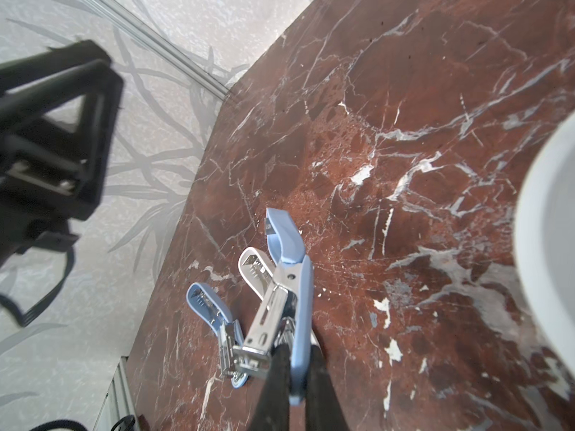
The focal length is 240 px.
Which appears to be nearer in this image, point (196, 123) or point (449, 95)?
point (449, 95)

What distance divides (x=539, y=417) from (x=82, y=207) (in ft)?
0.81

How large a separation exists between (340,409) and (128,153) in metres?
0.73

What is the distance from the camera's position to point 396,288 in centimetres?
14.9

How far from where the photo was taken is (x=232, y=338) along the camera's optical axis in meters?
0.24

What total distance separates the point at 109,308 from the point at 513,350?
72.7 cm

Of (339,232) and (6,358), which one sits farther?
(6,358)

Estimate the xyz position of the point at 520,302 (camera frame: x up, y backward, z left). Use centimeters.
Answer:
(-3.7, -10.5, -10.4)

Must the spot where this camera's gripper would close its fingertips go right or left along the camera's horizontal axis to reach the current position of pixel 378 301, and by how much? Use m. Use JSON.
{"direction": "right", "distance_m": 0.057}

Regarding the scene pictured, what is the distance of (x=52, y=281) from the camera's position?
0.53 m

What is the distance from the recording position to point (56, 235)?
148 mm

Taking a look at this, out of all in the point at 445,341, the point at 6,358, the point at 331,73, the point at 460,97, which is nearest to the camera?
the point at 445,341

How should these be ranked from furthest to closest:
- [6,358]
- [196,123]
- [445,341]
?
1. [196,123]
2. [6,358]
3. [445,341]

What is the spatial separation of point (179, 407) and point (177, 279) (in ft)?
0.72

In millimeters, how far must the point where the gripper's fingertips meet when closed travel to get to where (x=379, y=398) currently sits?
79

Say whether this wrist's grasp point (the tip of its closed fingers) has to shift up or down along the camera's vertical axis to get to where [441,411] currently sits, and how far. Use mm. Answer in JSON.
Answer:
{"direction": "down", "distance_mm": 36}

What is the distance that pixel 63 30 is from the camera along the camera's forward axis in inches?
22.34

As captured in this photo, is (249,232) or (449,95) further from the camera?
(249,232)

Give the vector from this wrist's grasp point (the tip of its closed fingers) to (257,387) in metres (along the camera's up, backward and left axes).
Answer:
(-0.089, -0.117, 0.027)

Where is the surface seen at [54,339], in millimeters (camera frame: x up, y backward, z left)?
(-248, -529, 496)

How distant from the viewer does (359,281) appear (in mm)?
171

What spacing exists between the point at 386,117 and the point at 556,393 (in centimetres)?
18.4

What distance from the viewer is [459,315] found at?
12.0 cm

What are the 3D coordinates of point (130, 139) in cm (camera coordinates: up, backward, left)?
(18.1, -63.3, 39.9)

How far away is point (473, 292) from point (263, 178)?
0.27 m

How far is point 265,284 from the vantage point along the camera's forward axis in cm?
22.2

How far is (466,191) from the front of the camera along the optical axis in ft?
0.45
